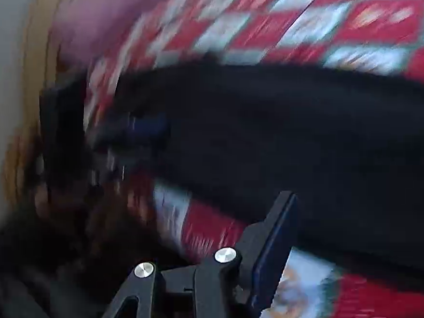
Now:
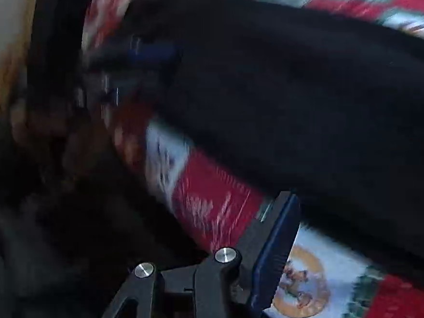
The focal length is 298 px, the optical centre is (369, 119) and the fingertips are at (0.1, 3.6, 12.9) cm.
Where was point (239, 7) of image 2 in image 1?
[208, 73]
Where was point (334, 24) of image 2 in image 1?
[287, 73]
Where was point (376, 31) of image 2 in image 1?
[321, 72]
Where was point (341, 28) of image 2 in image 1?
[295, 76]
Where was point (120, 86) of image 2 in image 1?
[124, 164]
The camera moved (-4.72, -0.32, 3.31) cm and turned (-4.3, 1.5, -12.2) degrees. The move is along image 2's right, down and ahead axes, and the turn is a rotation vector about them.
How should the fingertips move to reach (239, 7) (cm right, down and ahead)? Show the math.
Match in image 1: (208, 73)
Lens distortion: too large to triangulate
Depth ≈ 26.4 cm
Right of the camera ≈ -13.1 cm
Down from the camera ≈ -11.3 cm
From the fingertips = (right, down, depth) - fingertips = (-13.1, -11.3, 26.4) - (0.1, 3.6, 12.9) = (-13.2, -14.9, 13.5) cm
Would the fingertips close on that exact spot? no
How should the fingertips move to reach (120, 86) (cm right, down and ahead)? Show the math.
Match in image 1: (124, 164)
Lens distortion: too large to triangulate
Depth ≈ 16.7 cm
Right of the camera ≈ -19.1 cm
Down from the camera ≈ -2.5 cm
From the fingertips = (right, down, depth) - fingertips = (-19.1, -2.5, 16.7) - (0.1, 3.6, 12.9) = (-19.2, -6.1, 3.8) cm
Would the fingertips close on that exact spot? no
